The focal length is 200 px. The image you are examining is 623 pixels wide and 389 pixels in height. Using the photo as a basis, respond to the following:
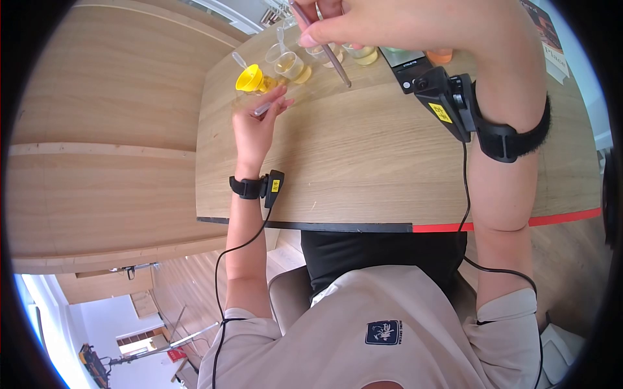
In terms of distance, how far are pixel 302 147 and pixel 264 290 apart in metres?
0.291

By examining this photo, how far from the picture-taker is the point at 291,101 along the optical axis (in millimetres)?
341

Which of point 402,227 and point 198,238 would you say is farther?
point 198,238

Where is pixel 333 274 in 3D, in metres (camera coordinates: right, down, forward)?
(0.061, 0.226, 0.560)

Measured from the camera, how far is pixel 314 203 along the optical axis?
372mm

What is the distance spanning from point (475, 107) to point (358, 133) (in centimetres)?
24.5

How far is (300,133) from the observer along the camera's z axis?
1.257 feet

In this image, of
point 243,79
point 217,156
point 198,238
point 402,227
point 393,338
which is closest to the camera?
point 393,338

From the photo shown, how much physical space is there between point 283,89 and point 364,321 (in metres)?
0.412

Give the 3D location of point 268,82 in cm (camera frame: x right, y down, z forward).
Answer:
(-9.7, -25.5, 38.2)

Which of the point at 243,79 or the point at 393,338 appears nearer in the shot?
the point at 393,338

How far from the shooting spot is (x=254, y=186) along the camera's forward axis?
34.1 cm

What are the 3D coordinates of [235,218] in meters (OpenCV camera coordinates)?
(-0.139, 0.037, 0.343)

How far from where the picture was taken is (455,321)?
0.590ft

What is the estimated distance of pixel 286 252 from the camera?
139.8cm

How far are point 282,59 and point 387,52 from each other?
9.06 inches

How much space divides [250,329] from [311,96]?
0.424 m

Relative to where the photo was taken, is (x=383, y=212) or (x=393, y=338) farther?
(x=383, y=212)

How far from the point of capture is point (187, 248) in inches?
36.76

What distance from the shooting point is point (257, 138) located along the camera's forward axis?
12.04 inches

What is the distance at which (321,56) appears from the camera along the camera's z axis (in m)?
0.312

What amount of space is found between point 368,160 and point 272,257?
124.8 centimetres

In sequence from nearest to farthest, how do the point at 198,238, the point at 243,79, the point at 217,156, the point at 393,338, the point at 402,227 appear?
the point at 393,338 → the point at 402,227 → the point at 243,79 → the point at 217,156 → the point at 198,238
